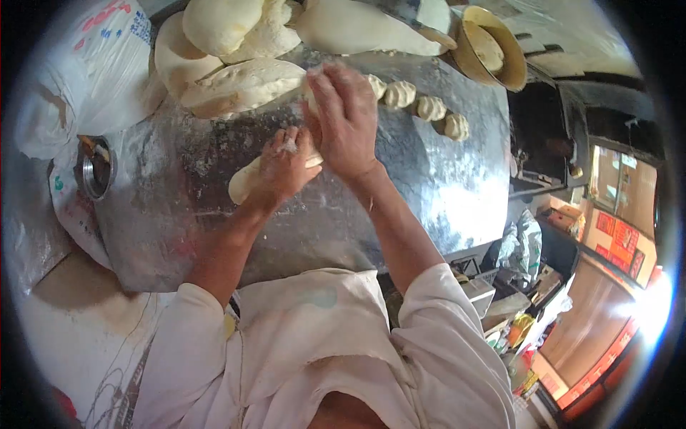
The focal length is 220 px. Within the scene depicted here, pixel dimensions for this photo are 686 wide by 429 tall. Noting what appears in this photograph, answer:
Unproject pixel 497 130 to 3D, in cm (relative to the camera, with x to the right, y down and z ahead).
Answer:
(50.0, -27.2, 51.2)

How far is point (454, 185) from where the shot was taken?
1.760 feet

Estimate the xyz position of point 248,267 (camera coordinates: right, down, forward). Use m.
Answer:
(-0.222, 0.123, 0.504)

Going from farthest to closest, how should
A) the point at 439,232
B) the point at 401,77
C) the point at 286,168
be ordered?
the point at 439,232 → the point at 401,77 → the point at 286,168

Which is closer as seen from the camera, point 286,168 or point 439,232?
point 286,168

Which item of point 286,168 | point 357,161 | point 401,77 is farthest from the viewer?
point 401,77

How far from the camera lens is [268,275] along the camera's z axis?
1.724 feet

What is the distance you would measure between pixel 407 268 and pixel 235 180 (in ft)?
1.163

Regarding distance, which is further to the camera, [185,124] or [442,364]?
[185,124]

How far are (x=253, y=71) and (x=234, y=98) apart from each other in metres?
0.068

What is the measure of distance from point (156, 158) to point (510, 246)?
7.603 feet

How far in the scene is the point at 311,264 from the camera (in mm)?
531

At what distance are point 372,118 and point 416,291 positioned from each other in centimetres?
24.0

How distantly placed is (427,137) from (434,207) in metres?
0.185

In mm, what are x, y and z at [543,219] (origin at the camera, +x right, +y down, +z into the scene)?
(2075, 18, 1476)

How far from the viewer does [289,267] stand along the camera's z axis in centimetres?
52.4

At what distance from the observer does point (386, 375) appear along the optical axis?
19.0 centimetres

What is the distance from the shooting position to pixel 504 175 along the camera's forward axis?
1.844ft

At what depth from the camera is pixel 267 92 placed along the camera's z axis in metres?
0.349

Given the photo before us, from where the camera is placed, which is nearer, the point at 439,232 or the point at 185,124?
the point at 185,124

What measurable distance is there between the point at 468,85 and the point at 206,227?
0.791 metres

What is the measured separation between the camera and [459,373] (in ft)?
0.547

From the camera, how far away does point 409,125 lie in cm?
47.4
